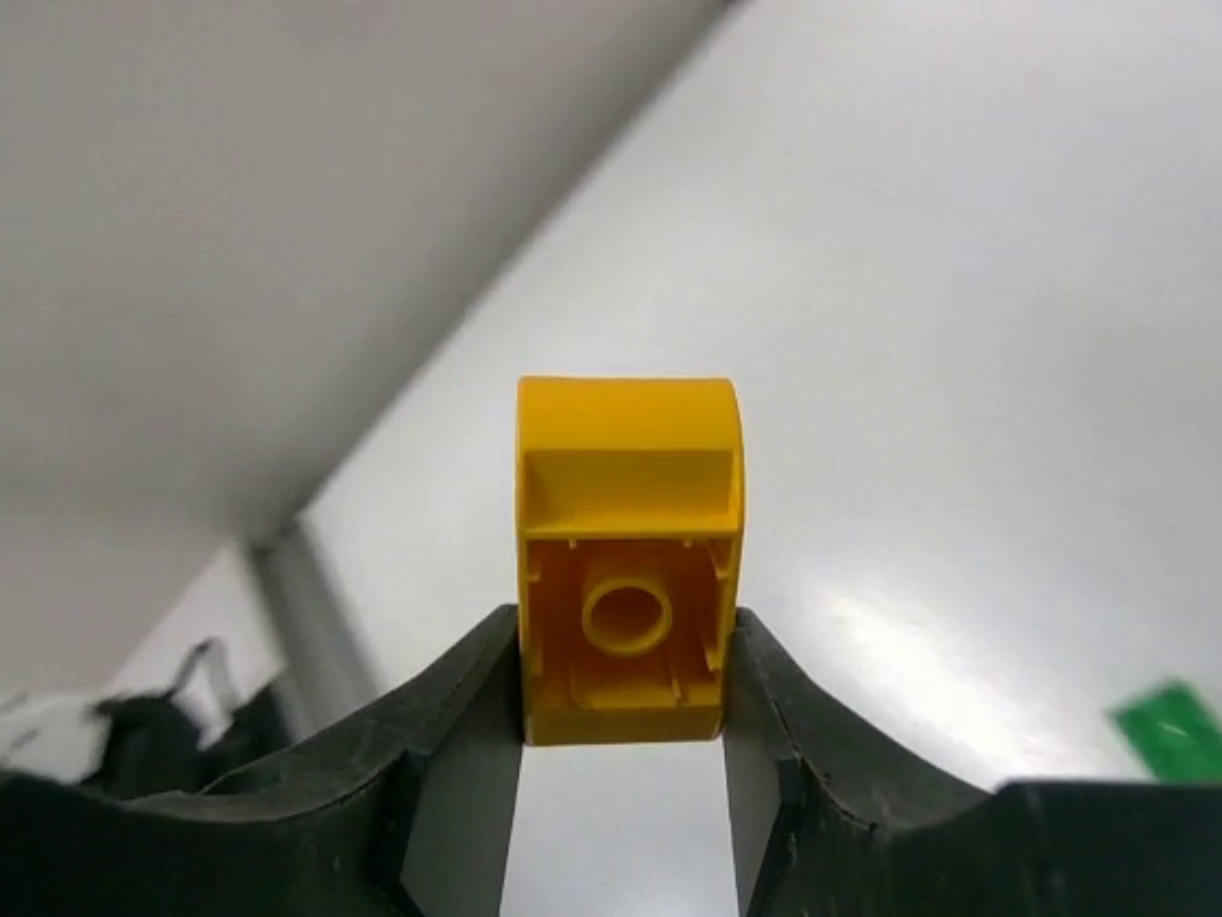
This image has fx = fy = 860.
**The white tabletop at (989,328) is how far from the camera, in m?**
around 0.466 meters

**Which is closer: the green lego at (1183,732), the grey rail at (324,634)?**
the green lego

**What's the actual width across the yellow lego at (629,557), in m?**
around 0.032 meters

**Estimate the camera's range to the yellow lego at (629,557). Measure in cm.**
around 12.9 centimeters

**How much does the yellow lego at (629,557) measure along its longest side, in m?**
around 0.057 meters

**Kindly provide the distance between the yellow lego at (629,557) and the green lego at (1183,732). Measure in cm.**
around 29.2 centimeters

